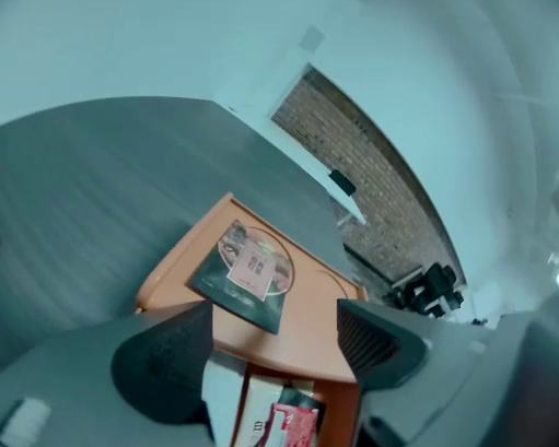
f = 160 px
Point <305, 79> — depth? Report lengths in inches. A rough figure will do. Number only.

50

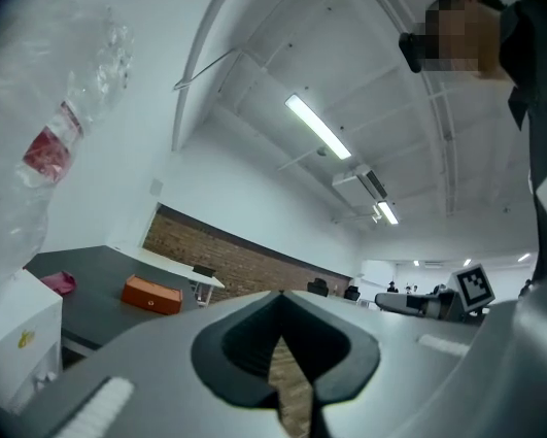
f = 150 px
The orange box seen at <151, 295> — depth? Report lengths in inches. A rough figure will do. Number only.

19

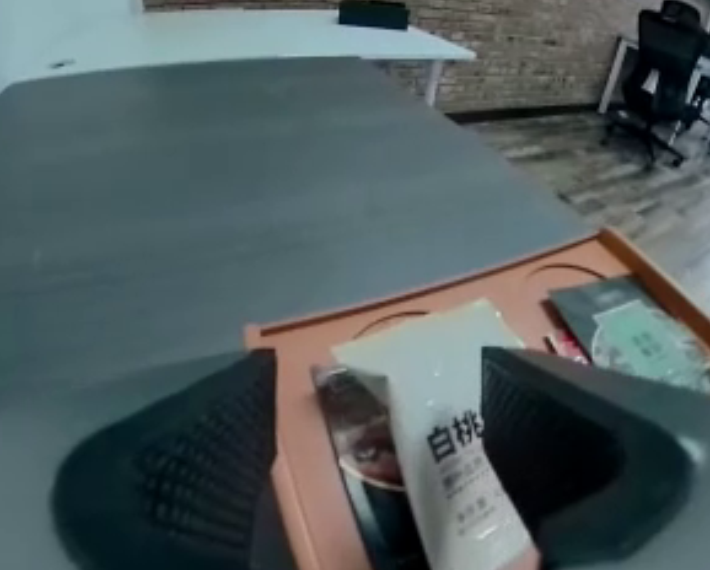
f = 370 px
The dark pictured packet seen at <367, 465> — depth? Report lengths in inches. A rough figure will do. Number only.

5

